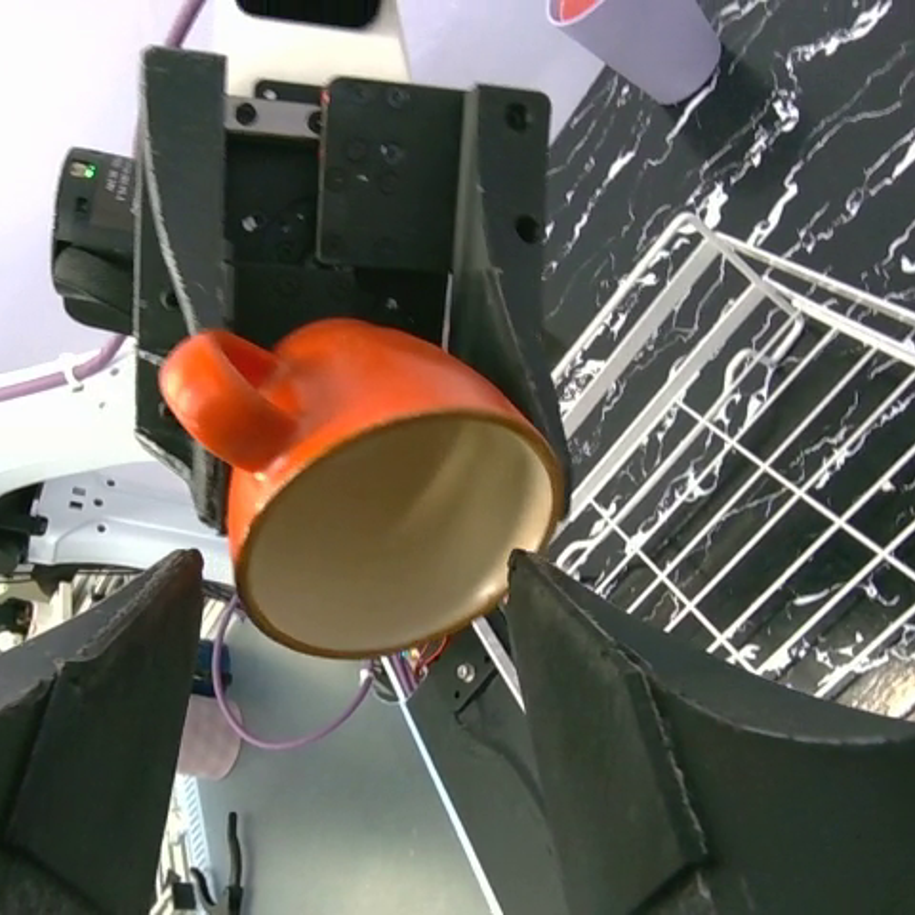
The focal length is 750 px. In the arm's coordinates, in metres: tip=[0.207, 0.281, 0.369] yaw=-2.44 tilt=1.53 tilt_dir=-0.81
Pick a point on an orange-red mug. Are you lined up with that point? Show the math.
Orange-red mug: pixel (391, 477)
Spot straight below the gripper: (349, 562)
Offset right in the picture: about 0.011 m
Offset up in the picture: about 0.017 m
Picture right, in the arm's axes = (cos(yaw), sin(yaw)) = (cos(-2.44), sin(-2.44)) = (-0.764, -0.645)
Picture up, in the arm's axes = (-sin(yaw), cos(yaw)) = (0.645, -0.764)
Move = offset right * picture right + offset up * picture up = 0.011 * (-0.764, -0.645) + 0.017 * (0.645, -0.764) = (0.003, -0.020) m
New position = tip + move = (0.207, 0.281) + (0.003, -0.020) = (0.210, 0.261) m
Distance to move = sqrt(0.003^2 + (-0.020)^2) = 0.02022 m
Lined up (within 0.02 m)? 0.02022 >= 0.02, so no
